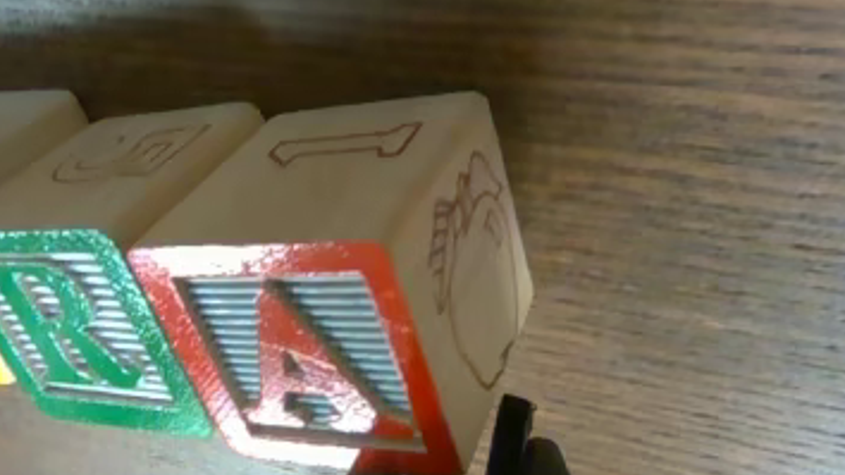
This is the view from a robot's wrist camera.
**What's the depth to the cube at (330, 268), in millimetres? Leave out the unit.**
68

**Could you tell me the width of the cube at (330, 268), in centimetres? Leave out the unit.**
4

